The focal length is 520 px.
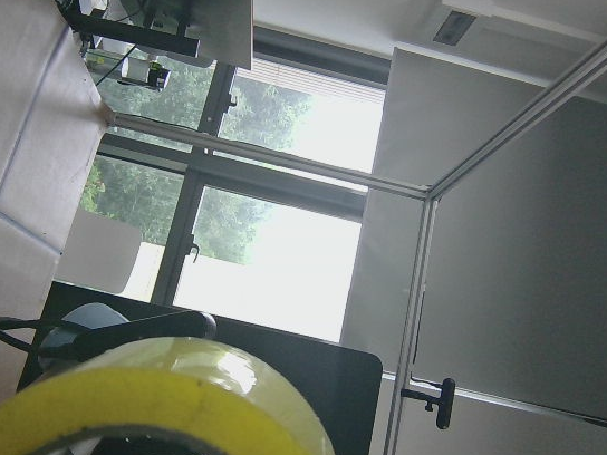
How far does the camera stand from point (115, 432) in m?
0.10

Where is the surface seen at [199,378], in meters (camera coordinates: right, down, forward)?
(-0.022, 0.032, 0.108)

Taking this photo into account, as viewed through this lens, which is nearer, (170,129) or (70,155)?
(70,155)

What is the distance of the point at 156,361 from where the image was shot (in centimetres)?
11.1

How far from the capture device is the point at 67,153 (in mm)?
1194

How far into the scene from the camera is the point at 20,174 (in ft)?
3.26

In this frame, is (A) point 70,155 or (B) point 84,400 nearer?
(B) point 84,400

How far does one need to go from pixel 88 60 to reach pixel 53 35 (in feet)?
1.30

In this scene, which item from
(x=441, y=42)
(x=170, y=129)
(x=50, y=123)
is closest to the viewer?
(x=50, y=123)

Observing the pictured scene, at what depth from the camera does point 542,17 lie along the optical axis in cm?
256.9

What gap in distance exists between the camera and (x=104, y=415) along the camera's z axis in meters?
0.10

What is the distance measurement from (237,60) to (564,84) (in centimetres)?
83.8

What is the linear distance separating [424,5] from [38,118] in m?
2.18

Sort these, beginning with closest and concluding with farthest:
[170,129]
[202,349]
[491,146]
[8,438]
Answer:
[8,438] → [202,349] → [491,146] → [170,129]

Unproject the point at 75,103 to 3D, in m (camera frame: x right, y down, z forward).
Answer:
(-0.522, -0.285, 1.175)

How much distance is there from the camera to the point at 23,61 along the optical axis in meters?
0.91

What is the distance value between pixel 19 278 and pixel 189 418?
1.15 meters

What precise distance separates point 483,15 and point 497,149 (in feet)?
5.61

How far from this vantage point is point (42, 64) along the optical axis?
0.98 metres

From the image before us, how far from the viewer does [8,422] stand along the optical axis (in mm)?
99

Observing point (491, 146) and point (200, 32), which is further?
point (200, 32)

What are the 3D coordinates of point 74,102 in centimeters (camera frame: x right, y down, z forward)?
(-52.1, -28.5, 116.6)

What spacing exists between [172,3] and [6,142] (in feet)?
1.62
